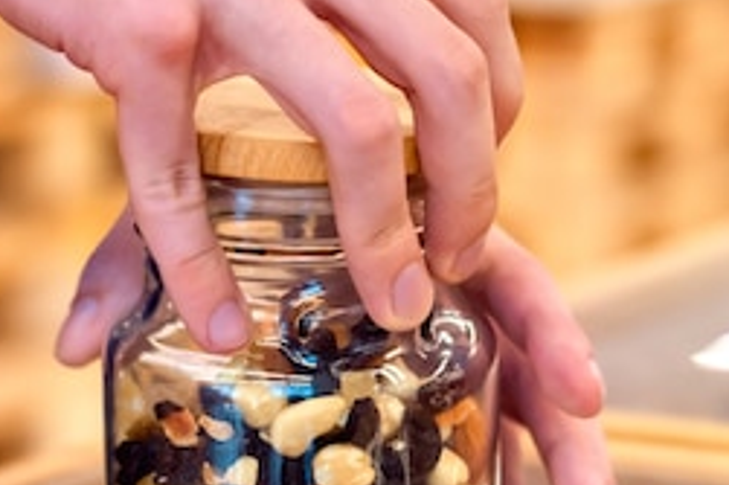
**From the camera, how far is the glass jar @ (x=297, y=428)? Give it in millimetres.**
1045 mm.

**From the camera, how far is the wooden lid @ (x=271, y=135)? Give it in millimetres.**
1036 mm.

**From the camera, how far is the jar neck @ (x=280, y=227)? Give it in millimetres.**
1053 mm.

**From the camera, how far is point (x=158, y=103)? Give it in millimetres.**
1012 mm.

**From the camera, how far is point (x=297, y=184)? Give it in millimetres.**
1035 mm.

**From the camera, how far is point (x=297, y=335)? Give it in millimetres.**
1055 mm.

